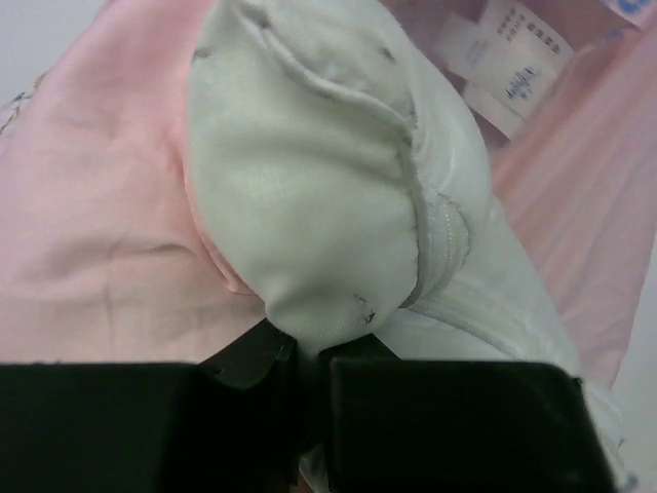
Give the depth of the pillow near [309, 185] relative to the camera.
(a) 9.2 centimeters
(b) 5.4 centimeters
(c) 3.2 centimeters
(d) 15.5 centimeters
a
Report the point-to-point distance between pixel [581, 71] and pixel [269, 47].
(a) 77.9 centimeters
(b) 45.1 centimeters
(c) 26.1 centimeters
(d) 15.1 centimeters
c
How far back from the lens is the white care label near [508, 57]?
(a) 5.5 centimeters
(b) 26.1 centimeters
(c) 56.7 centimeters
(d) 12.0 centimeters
b
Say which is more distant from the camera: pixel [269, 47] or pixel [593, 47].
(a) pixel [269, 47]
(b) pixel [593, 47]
b
